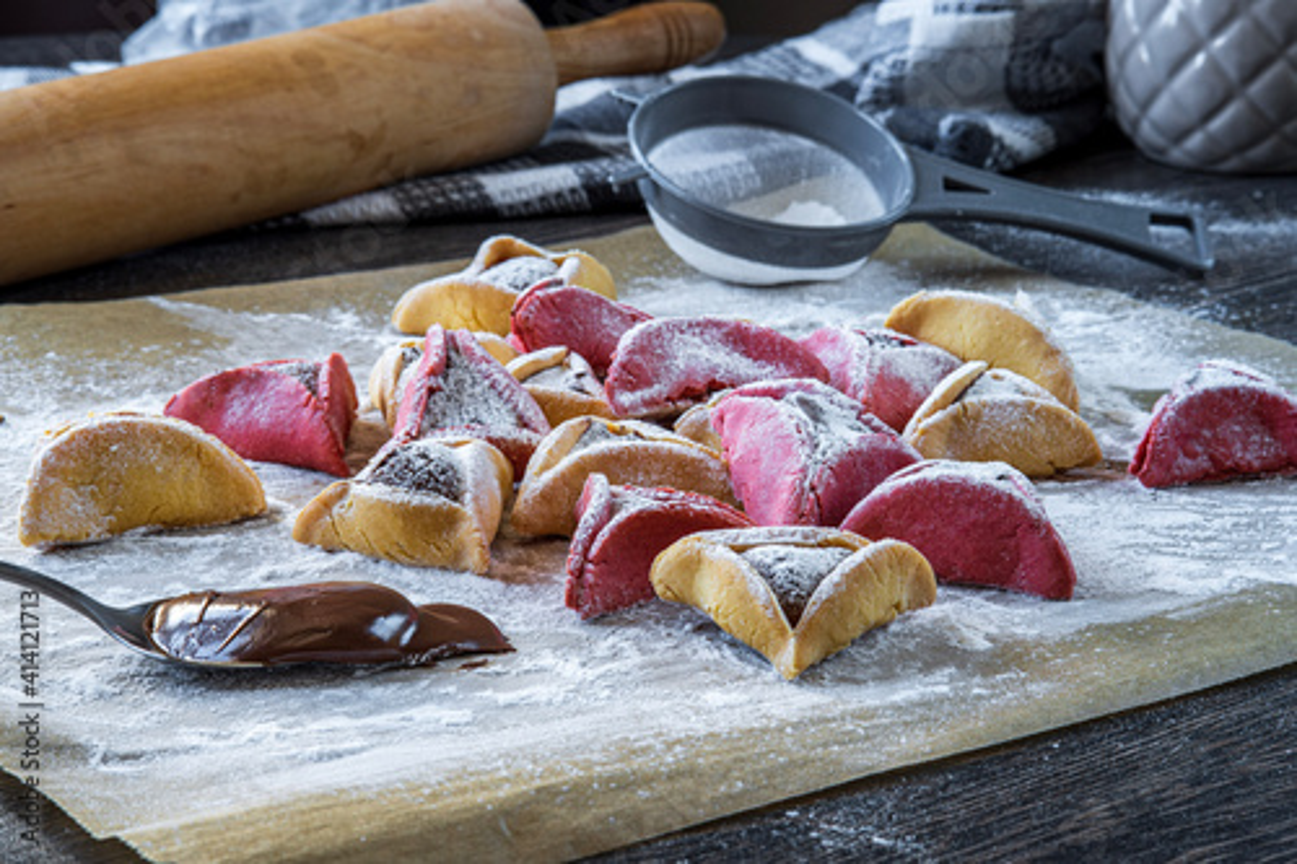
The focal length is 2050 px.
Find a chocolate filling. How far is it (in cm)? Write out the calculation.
Position in the image: (317, 626)
Edge pixels: (146, 624), (507, 639)
Size in the image = sqrt((507 - 146)^2 + (639 - 624)^2) = 361 px
Actual size: about 8.0 cm
Depth = focal length * actual size / size in the image = 2050 * 8.0 / 361 = 45.4 cm
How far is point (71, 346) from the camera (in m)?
0.650
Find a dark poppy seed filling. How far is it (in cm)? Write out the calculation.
Position in the image: (795, 572)
Edge pixels: (743, 559), (849, 556)
Size in the image = sqrt((849 - 743)^2 + (559 - 556)^2) = 106 px
Actual size: about 2.4 cm
Depth = focal length * actual size / size in the image = 2050 * 2.4 / 106 = 46.4 cm
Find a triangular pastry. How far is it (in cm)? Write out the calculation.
Position in the image: (795, 587)
Edge pixels: (652, 579), (935, 595)
Size in the image = sqrt((935 - 652)^2 + (595 - 579)^2) = 283 px
Actual size: about 6.3 cm
Depth = focal length * actual size / size in the image = 2050 * 6.3 / 283 = 45.6 cm
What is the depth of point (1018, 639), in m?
0.466
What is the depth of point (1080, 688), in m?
0.443
